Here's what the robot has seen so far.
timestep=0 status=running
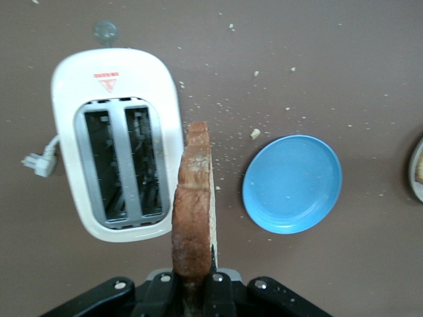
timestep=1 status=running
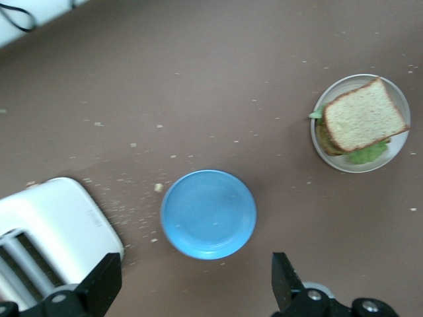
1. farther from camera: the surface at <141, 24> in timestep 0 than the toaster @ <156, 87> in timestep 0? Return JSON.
{"estimate": true}
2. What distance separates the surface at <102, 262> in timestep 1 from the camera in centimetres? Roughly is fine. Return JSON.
{"estimate_cm": 14}
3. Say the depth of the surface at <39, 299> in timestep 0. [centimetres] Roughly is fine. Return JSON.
{"estimate_cm": 48}
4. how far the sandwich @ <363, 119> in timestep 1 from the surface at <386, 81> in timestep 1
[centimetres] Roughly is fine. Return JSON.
{"estimate_cm": 12}
